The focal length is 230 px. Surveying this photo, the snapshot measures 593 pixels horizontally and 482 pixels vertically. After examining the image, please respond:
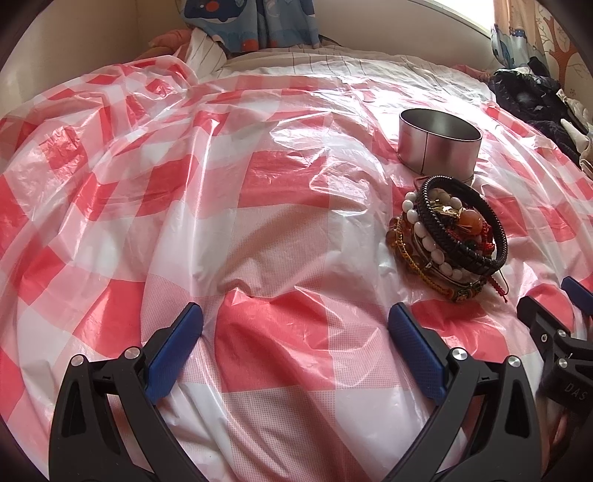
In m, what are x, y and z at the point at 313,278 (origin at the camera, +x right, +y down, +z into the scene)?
(0.009, 0.018, 0.113)

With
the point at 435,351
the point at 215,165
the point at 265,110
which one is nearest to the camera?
the point at 435,351

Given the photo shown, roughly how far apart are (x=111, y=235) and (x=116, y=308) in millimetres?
69

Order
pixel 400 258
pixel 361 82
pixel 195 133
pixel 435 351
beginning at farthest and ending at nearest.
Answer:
pixel 361 82, pixel 195 133, pixel 400 258, pixel 435 351

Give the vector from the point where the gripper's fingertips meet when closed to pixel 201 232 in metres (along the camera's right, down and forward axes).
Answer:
(-0.058, -0.040, 0.003)

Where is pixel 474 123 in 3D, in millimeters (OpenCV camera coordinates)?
(350, -229, 295)

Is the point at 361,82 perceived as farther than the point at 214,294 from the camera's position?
Yes

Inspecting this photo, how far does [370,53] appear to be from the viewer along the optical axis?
2.167 ft

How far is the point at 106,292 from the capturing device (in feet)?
0.373

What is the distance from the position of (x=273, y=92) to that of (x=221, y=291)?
0.282 metres

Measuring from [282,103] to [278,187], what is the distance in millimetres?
181

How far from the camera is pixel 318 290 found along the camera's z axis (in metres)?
0.110

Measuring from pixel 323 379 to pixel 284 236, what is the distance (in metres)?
0.077

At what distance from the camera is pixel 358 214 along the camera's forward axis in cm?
13.6

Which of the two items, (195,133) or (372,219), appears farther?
(195,133)

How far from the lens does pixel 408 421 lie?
6.4cm

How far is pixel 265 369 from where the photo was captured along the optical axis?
0.086 m

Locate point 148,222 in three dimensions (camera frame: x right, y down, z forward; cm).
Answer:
(-10.9, -1.4, 14.6)

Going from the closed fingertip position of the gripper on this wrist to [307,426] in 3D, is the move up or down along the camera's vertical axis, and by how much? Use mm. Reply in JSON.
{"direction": "down", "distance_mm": 41}

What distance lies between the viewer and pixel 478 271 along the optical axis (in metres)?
0.102

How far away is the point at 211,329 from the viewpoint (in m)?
0.105

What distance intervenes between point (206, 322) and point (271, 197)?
83mm

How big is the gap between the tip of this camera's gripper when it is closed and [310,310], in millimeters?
29

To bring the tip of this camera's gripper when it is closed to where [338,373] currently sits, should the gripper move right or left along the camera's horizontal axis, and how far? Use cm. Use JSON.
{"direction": "right", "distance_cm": 1.8}

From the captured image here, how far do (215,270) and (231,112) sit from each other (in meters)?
0.207

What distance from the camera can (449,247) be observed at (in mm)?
105

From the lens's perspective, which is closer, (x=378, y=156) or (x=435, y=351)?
(x=435, y=351)
